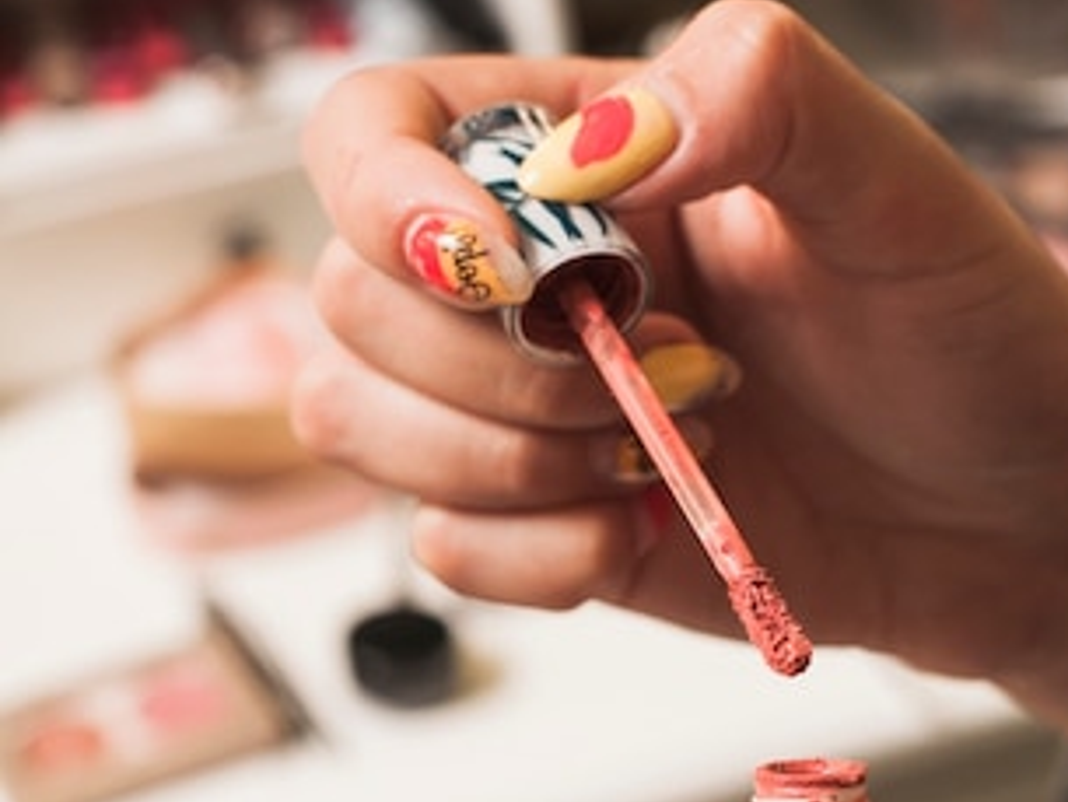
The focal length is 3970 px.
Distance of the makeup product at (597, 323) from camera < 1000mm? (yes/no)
yes
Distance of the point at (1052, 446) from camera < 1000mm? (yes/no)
yes
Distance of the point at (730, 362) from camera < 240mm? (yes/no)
no
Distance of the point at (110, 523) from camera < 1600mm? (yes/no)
yes
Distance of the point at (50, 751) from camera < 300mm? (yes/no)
no
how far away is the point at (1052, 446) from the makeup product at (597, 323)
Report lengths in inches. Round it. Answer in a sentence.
A string stretched from the makeup product at (597, 323) to the point at (1052, 446) would measure 4in.
